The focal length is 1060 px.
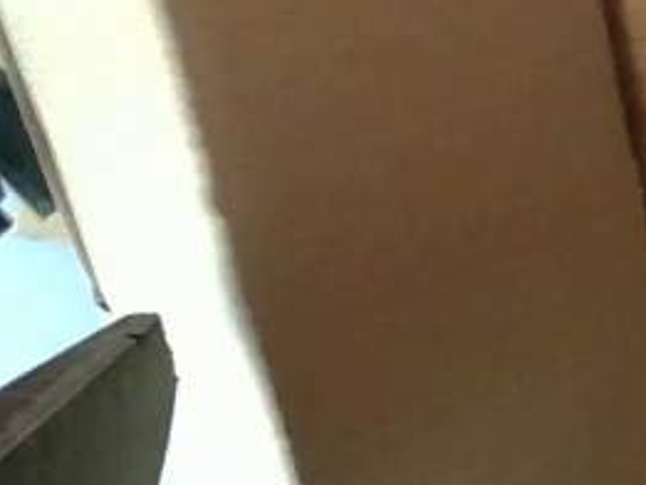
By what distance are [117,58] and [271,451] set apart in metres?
0.061

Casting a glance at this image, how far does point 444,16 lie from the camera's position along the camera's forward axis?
0.135m

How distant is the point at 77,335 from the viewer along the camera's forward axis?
3.102 feet

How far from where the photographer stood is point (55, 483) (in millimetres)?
106

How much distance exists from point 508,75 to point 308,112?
28mm

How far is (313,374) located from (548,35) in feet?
0.180

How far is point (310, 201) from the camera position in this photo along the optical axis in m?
0.134

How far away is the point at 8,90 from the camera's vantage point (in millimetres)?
412

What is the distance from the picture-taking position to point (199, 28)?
4.96 inches

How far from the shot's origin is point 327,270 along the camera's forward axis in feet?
0.448

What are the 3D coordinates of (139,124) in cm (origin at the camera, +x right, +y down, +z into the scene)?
(-2.6, -1.7, 15.8)

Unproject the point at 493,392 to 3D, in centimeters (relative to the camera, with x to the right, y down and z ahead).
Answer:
(2.4, 2.1, 14.8)

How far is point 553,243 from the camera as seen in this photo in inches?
5.78

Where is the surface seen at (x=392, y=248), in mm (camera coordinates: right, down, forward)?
(9, 1, 139)

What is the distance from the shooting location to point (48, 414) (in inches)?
4.15

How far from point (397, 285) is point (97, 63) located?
0.069m
